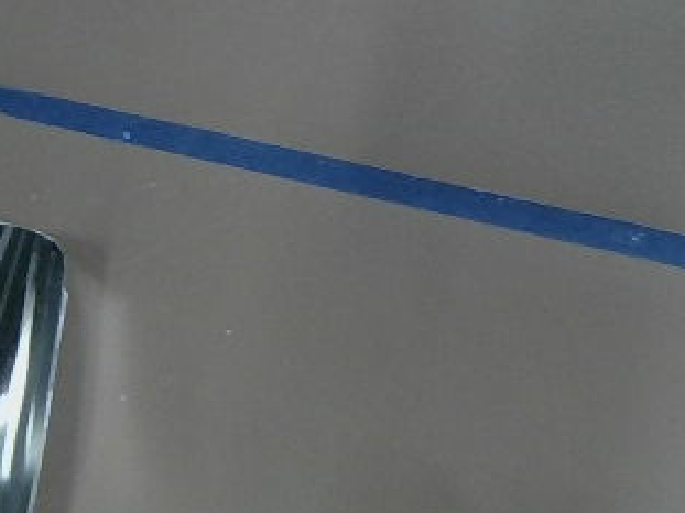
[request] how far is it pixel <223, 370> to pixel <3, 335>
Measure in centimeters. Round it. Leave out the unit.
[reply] 7
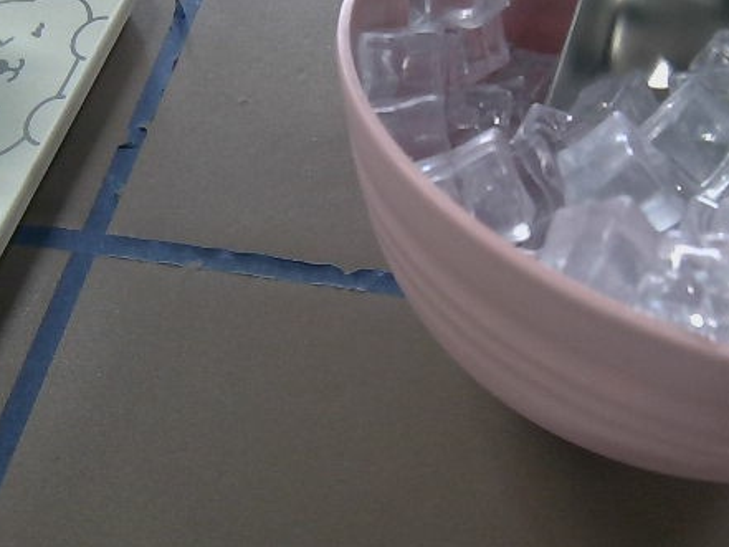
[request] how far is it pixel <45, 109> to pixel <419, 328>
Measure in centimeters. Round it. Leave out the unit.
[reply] 19
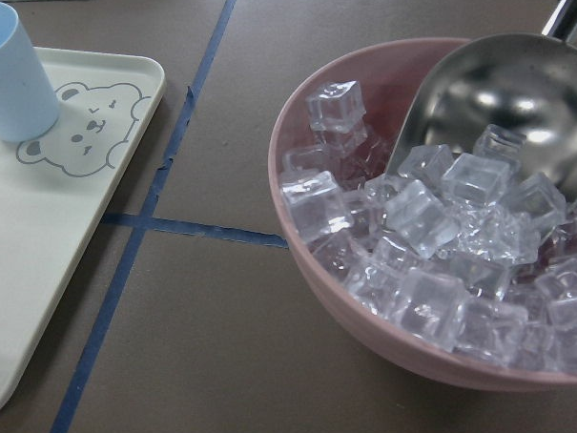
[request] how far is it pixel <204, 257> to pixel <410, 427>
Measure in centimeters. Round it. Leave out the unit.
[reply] 16
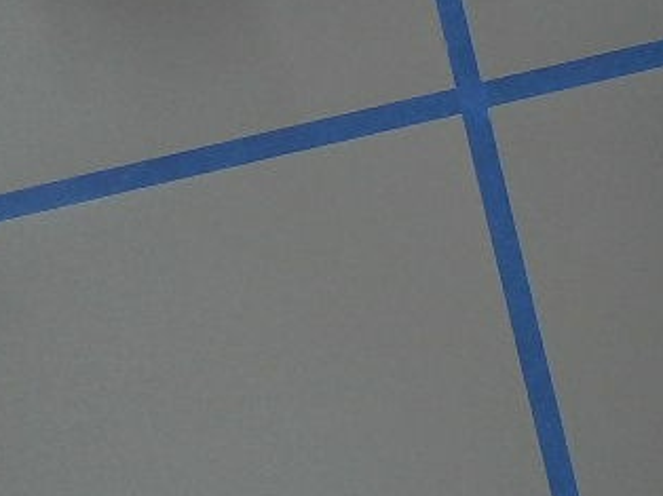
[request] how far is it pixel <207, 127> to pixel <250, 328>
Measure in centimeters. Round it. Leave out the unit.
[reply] 8
